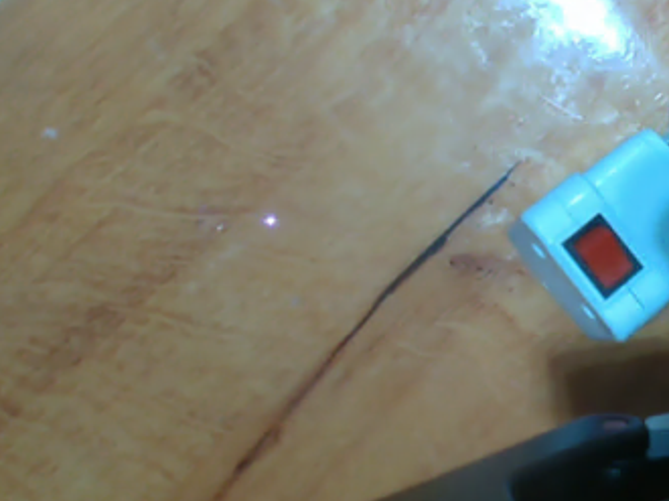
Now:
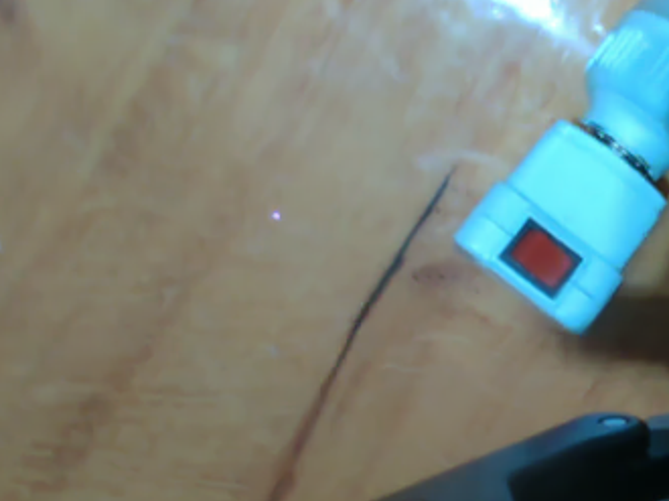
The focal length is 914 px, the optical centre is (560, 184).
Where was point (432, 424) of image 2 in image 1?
[433, 413]
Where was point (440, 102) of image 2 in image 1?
[520, 96]
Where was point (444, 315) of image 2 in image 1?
[472, 305]
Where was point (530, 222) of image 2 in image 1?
[599, 217]
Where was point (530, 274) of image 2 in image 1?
[588, 269]
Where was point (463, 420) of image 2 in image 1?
[464, 415]
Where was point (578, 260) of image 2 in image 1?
[638, 267]
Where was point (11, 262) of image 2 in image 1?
[62, 156]
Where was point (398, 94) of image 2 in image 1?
[481, 78]
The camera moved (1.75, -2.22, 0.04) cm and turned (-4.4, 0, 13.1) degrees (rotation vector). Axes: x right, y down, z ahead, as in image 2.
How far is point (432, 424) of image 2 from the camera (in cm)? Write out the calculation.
Match in image 1: (433, 413)
Lens distortion: small
With the camera's turn undone = (433, 413) rotated by (4.4, 0, -13.1) degrees = (482, 363)
Disparity in y = 363 - 424 = -61 px
Pixels from centre = 363 - 184 = 179 px
Depth = (focal length * move down - pixels from centre * move ahead) / disparity = (914 * (-2.22) - 179 * 0.04) / (-61) = (-2029.08 - 7.16) / (-61) = -2036.24 / (-61) = 33.4 cm
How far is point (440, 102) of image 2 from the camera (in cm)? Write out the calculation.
Match in image 1: (520, 96)
Lens distortion: small
With the camera's turn undone = (520, 96) rotated by (4.4, 0, -13.1) degrees = (492, 37)
Disparity in y = 37 - 102 = -65 px
Pixels from centre = 37 - 184 = -147 px
Depth = (focal length * move down - pixels from centre * move ahead) / disparity = (914 * (-2.22) - (-147) * 0.04) / (-65) = (-2029.08 - (-5.88)) / (-65) = -2023.2 / (-65) = 31.1 cm
